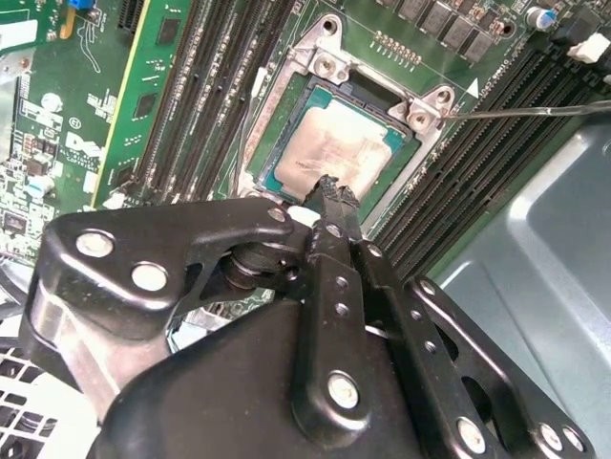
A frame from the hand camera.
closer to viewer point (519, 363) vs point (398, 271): point (519, 363)
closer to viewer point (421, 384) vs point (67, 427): point (421, 384)
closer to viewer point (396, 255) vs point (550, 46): point (550, 46)
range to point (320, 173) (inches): 6.8
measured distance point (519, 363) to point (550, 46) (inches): 4.8
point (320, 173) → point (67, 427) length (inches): 8.4
